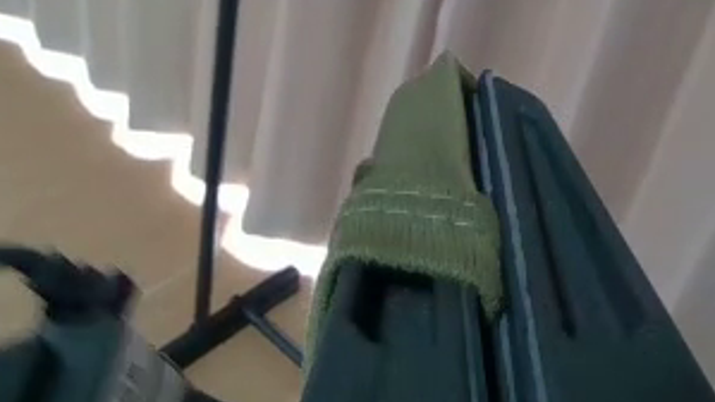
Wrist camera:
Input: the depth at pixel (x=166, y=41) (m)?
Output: ~1.25 metres
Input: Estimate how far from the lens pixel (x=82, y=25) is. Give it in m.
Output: ~1.36 metres
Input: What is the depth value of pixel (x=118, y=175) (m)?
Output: ~1.39 metres
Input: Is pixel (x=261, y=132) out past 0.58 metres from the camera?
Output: yes
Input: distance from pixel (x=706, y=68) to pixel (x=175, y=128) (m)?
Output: ~0.89 metres
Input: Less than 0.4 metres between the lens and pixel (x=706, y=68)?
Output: no
